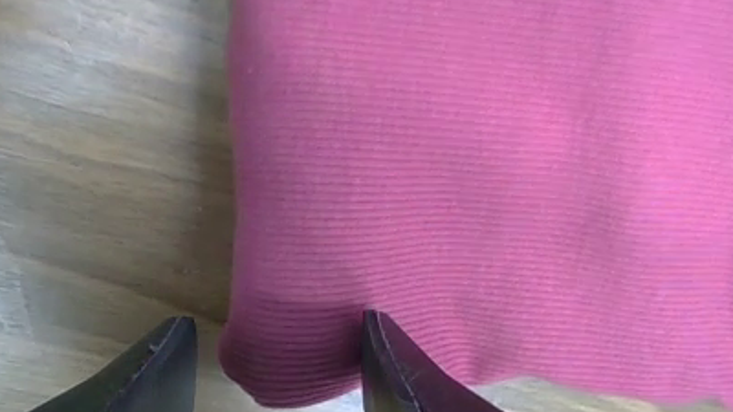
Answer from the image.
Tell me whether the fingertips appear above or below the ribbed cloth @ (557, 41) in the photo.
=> Below
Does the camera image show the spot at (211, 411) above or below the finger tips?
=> Below
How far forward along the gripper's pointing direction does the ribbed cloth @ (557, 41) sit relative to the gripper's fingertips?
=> 5.5 centimeters
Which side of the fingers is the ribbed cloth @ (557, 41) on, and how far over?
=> Right by 6.2 centimeters
